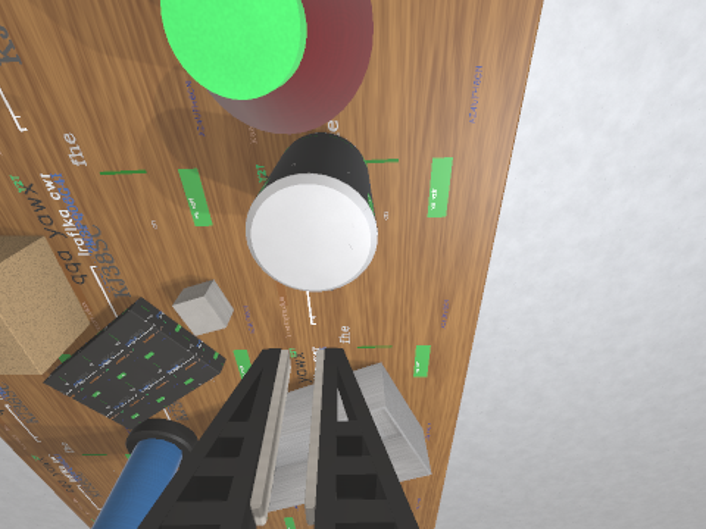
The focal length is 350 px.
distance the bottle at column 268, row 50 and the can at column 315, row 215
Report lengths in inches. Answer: ~4.2 inches
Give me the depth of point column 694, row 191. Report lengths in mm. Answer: Somewhere near 1115 millimeters.
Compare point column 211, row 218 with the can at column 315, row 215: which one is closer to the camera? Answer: That's the can at column 315, row 215.
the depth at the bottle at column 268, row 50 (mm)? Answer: It's roughly 77 millimeters from the lens.
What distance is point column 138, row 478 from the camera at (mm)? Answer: Somewhere near 400 millimeters.
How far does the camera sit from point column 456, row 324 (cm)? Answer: Estimated at 36.9 centimeters.
